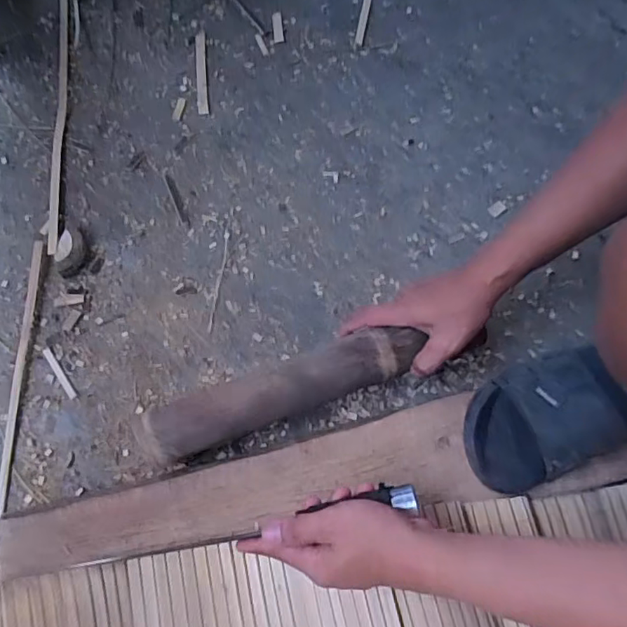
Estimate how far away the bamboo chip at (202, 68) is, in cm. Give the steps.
Endpoints: (199, 32), (203, 116)
Actual size ~ 12.1 cm
Apparent size = sqrt((203 - 199)**2 + (116 - 32)**2) = 84 px
Focal length ~ 540 px
Depth = focal length * actual size / apparent size = 540 * 12.1 / 84 = 77.8 cm
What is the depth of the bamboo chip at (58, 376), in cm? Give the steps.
Endpoints: (43, 348), (75, 399)
Actual size ~ 7.3 cm
Apparent size = sqrt((75 - 43)**2 + (399 - 348)**2) = 60 px
Depth = focal length * actual size / apparent size = 540 * 7.3 / 60 = 65.7 cm
